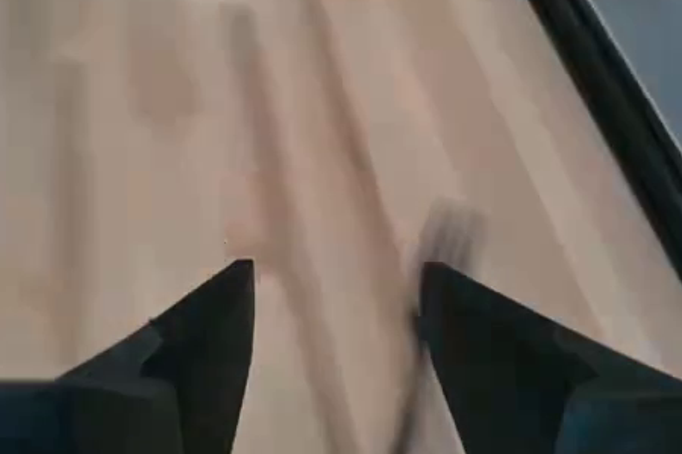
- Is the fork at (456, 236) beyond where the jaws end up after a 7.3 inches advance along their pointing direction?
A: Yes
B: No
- B
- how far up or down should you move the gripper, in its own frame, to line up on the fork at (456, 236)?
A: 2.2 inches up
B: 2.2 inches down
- B
